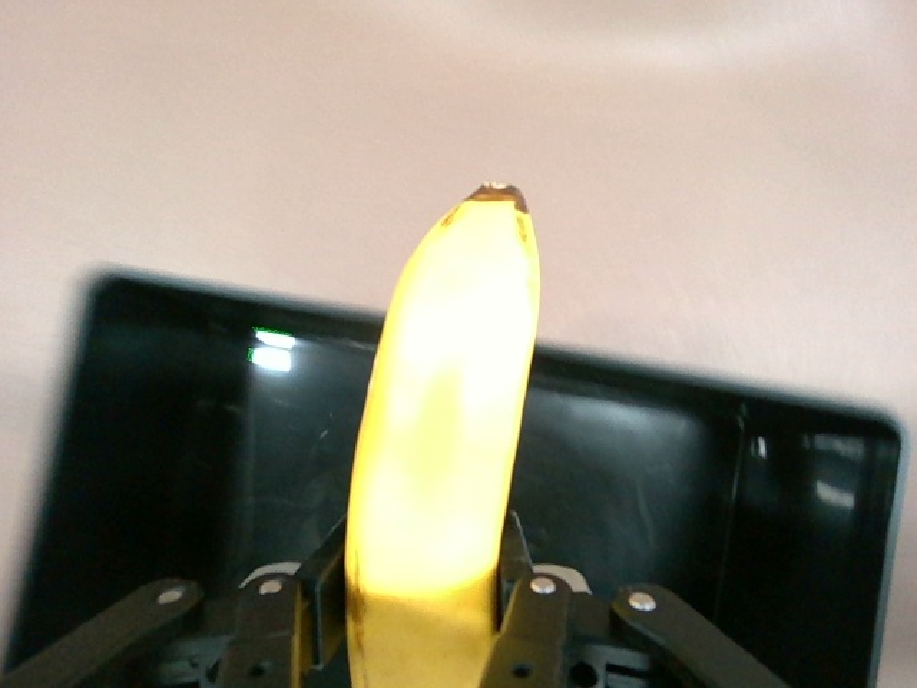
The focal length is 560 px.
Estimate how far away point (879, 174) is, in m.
0.317
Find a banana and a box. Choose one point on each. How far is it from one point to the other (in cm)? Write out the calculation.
Banana: pixel (444, 430), depth ~ 11.6 cm
Box: pixel (674, 486), depth ~ 30.3 cm
Offset in the image plane ~ 13.3 cm
Depth offset = 30.3 - 11.6 = 18.7 cm
Distance = sqrt(offset in the image plane**2 + depth offset**2) = sqrt(13.3**2 + 18.7**2) = 22.9 cm
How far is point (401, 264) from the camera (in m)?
0.309
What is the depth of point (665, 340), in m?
0.308
